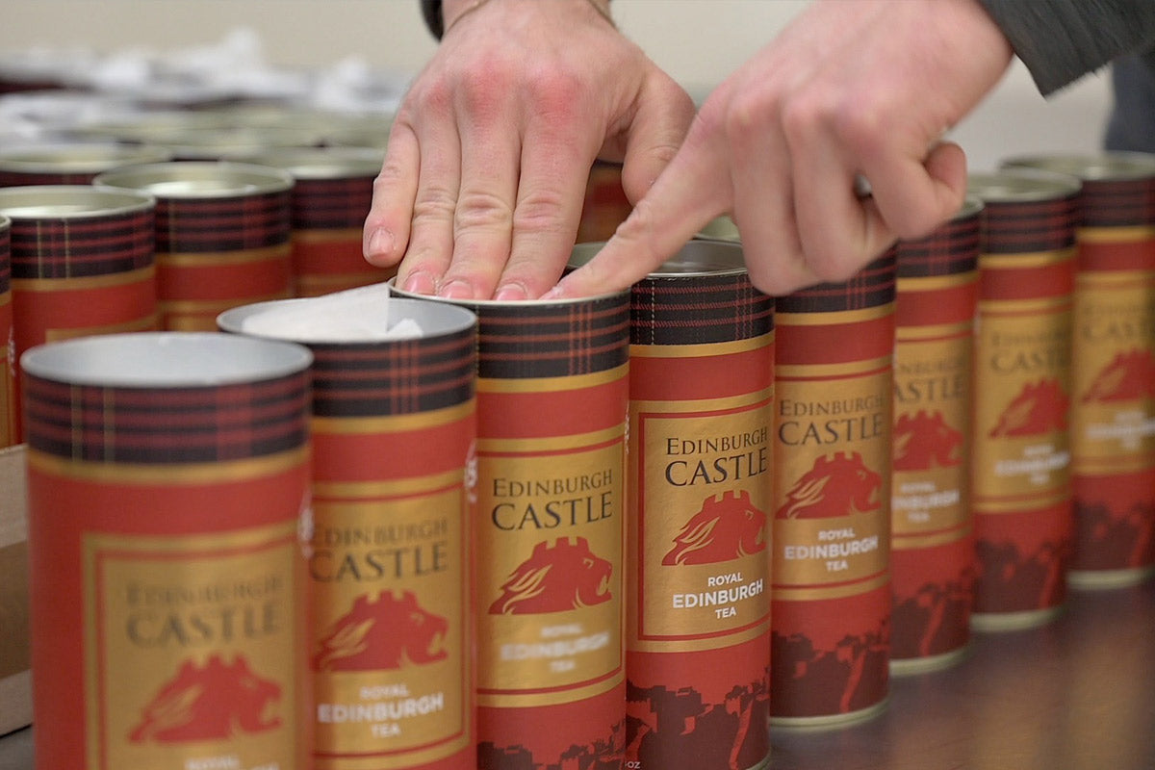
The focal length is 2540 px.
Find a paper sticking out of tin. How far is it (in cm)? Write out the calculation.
Position in the image: (334, 318)
Opposite edges: (239, 320), (420, 320)
Size in pixels = 420 - 239 = 181 px
Real size ≈ 5.7 cm
Depth = focal length * real size / size in pixels = 2540 * 5.7 / 181 = 80.0 cm
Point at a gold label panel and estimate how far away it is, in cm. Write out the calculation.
Position in the image: (549, 571)
Opposite edges: (542, 705), (558, 441)
Size in pixels = sqrt((558 - 542)^2 + (705 - 441)^2) = 264 px
Real size ≈ 8.3 cm
Depth = focal length * real size / size in pixels = 2540 * 8.3 / 264 = 79.9 cm
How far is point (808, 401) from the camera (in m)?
0.90
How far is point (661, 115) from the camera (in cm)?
95.6
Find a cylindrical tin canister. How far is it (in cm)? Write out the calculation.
Position in the image: (833, 502)
Opposite edges: (826, 724), (839, 284)
Size in pixels = sqrt((839 - 826)^2 + (724 - 284)^2) = 440 px
Real size ≈ 15.8 cm
Depth = focal length * real size / size in pixels = 2540 * 15.8 / 440 = 91.2 cm
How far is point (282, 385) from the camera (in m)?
0.71
